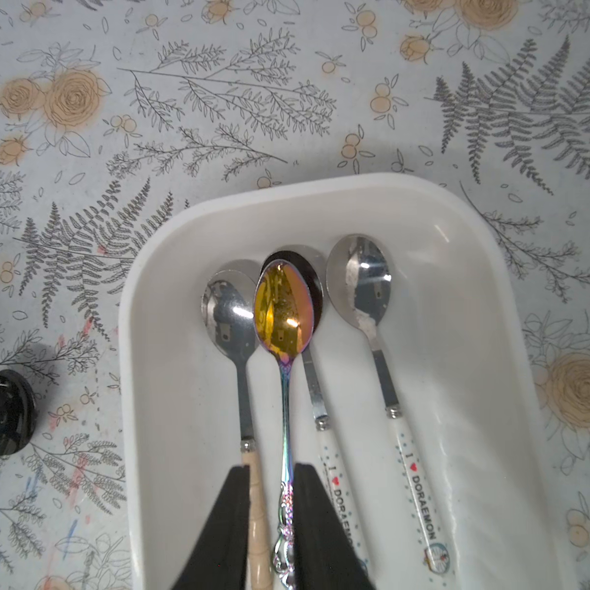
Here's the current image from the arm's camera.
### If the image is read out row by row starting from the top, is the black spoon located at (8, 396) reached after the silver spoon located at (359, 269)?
Yes.

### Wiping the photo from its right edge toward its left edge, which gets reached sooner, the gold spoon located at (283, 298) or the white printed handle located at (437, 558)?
The white printed handle.

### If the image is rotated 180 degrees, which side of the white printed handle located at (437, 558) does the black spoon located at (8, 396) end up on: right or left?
Right.

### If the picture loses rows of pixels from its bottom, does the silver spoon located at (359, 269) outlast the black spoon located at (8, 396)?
Yes.

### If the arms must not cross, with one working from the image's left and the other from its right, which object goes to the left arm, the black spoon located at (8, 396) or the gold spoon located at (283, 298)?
The black spoon.

